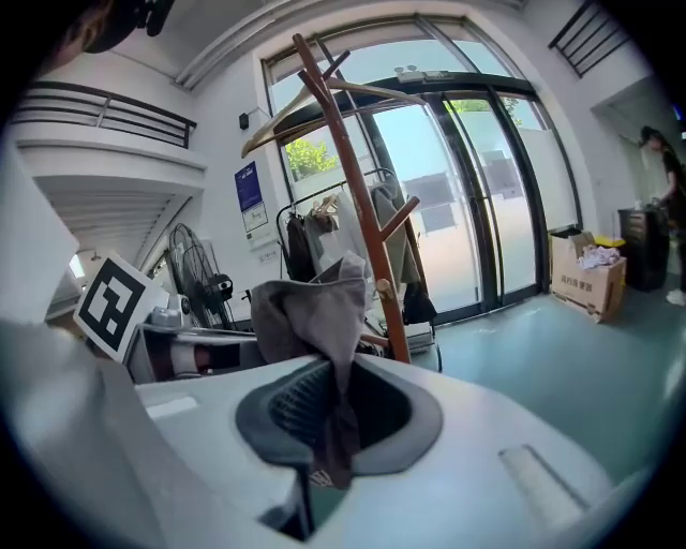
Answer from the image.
What's the as-the-crow-flies distance from point x=253, y=205 to point x=329, y=230?
A) 0.84 m
B) 1.35 m
A
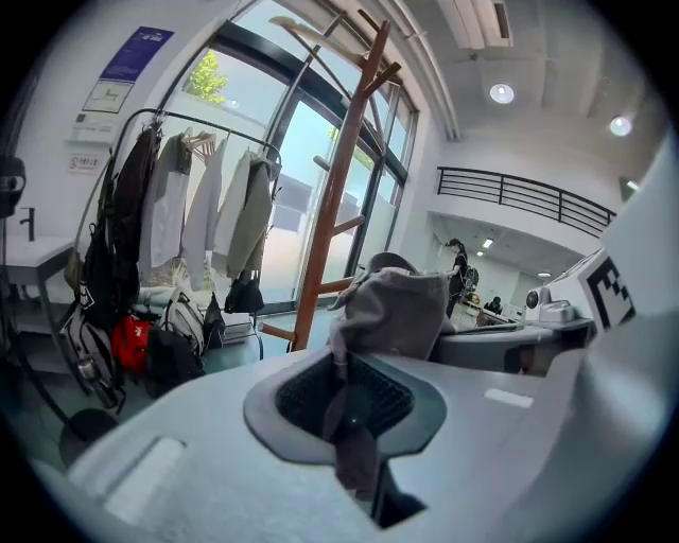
What's the as-the-crow-flies distance from point x=257, y=302 to point x=345, y=206?
A) 1.55 m
B) 2.19 m
A
